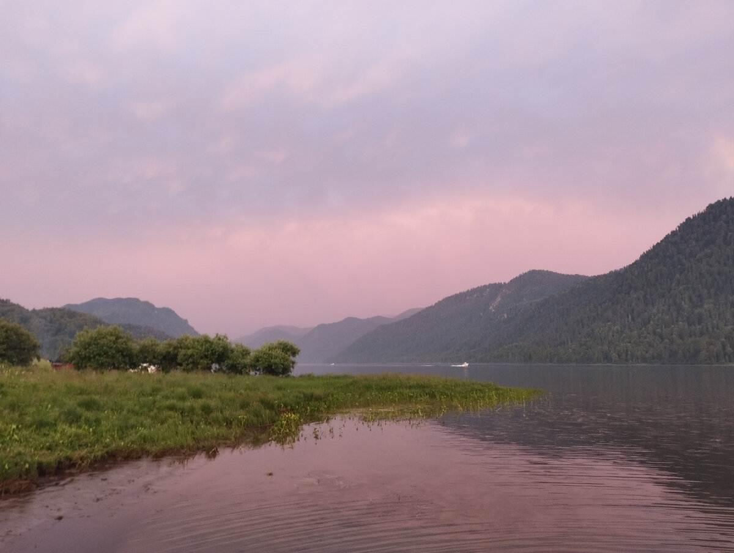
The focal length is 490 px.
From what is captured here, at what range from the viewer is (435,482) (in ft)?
66.2

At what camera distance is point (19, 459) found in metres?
19.9

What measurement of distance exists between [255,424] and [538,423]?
2226cm

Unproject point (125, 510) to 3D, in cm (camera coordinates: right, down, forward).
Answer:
(-818, 791, 1653)

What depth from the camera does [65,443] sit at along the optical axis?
23281 millimetres

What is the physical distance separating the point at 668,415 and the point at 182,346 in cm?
6295

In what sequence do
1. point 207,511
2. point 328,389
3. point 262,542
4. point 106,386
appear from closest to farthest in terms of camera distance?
point 262,542 → point 207,511 → point 106,386 → point 328,389

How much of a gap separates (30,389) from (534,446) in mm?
31785

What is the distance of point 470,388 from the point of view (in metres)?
69.9

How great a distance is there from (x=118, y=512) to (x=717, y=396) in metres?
72.4

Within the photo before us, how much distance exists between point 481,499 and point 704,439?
22.4 meters

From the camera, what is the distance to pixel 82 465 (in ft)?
71.4

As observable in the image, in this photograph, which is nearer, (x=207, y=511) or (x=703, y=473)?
(x=207, y=511)

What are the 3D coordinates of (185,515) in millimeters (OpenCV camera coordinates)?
(-5921, 7818, 15953)

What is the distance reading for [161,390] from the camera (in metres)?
37.2

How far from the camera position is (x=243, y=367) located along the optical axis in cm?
7325

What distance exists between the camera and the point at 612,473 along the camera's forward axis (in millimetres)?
22266

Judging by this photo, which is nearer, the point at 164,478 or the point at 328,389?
the point at 164,478

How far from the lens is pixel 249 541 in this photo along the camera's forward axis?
1384cm

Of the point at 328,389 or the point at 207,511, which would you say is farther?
the point at 328,389

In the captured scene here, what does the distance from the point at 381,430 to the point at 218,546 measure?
22.3 meters

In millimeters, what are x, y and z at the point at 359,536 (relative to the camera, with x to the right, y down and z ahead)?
(-203, 7494, 14070)

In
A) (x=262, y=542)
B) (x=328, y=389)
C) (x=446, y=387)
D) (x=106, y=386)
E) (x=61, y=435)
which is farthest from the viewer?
(x=446, y=387)
